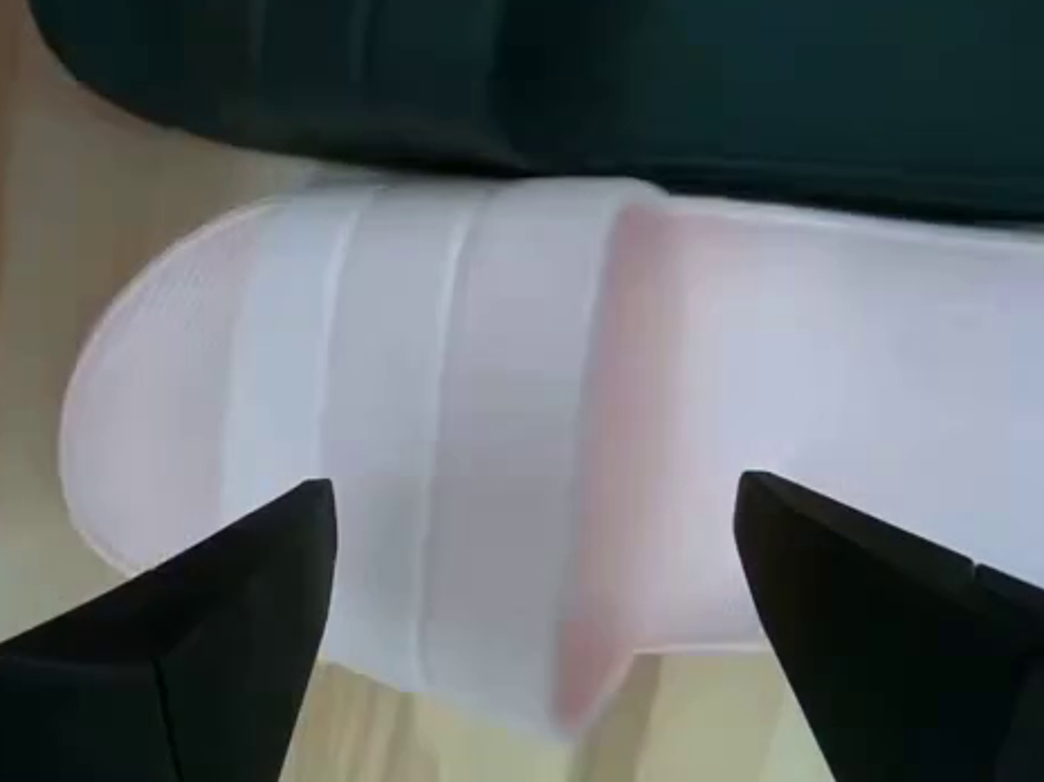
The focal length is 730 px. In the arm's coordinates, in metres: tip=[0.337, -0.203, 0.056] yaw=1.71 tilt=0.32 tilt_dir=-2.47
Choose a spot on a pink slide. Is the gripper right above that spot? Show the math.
Pink slide: pixel (528, 353)
Where the gripper would land: (547, 497)
Offset right in the image ≈ -0.003 m
Offset up in the image ≈ 0.023 m
Image right, in the arm's axes = (cos(yaw), sin(yaw)) = (cos(1.71), sin(1.71)) = (-0.139, 0.990)
Image up, in the arm's axes = (-sin(yaw), cos(yaw)) = (-0.990, -0.139)
Move = offset right · image right + offset up · image up = -0.003 · (-0.139, 0.990) + 0.023 · (-0.990, -0.139) = (-0.022, -0.006) m
New position = tip + move = (0.337, -0.203) + (-0.022, -0.006) = (0.315, -0.209) m
Length of the move = √((-0.022)² + (-0.006)²) = 0.023 m
Lined up (within 0.02 m)? 0.023 ≥ 0.02, so no
